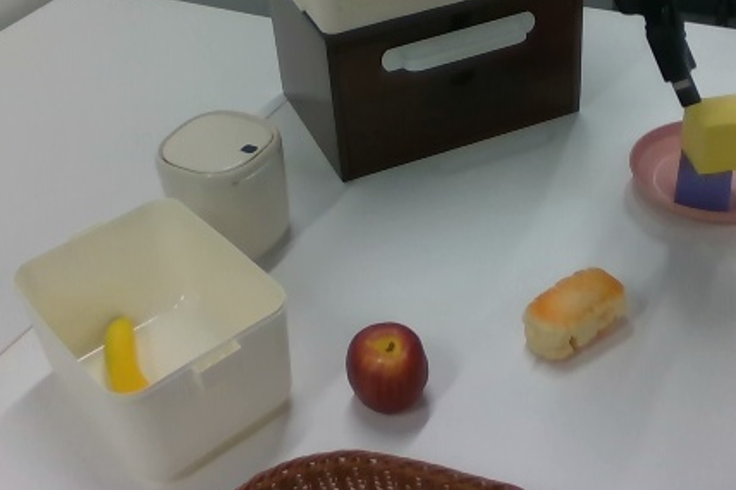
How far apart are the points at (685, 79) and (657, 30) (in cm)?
6.8
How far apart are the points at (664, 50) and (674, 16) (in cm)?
5.6
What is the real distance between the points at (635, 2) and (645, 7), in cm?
1.2
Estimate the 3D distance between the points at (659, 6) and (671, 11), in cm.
5.2
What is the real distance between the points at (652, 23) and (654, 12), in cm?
1.2
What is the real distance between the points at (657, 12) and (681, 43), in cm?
4.4
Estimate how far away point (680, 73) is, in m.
1.098
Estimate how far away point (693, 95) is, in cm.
112.4
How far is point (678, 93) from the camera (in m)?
1.134
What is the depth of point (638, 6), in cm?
111.2
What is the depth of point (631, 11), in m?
1.121
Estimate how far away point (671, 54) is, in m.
1.092
